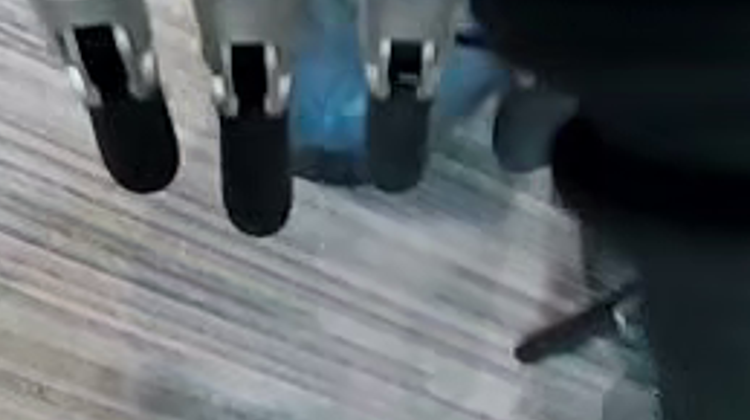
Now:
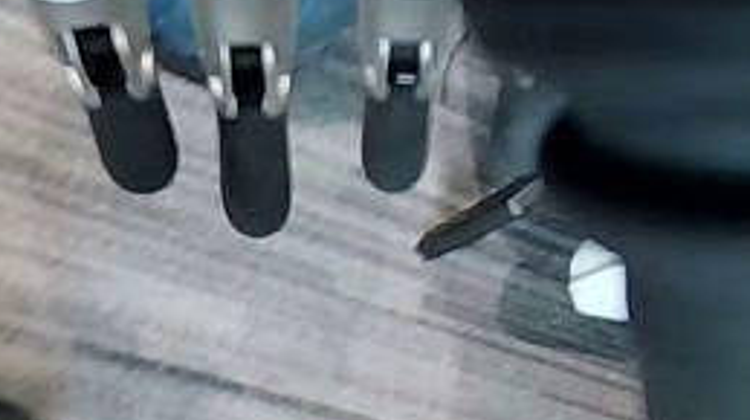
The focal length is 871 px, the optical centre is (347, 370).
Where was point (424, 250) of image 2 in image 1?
[522, 354]
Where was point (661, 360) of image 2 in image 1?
on the gripper
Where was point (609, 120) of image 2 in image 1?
on the gripper
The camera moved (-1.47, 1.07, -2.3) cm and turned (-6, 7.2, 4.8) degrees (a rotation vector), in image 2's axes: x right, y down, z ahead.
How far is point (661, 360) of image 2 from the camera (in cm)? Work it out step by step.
In image 1: it moves with the camera, so can't triangulate
Depth by eye: about 8.2 cm
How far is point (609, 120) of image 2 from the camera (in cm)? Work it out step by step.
In image 1: it moves with the camera, so can't triangulate
Depth by eye: about 5.2 cm
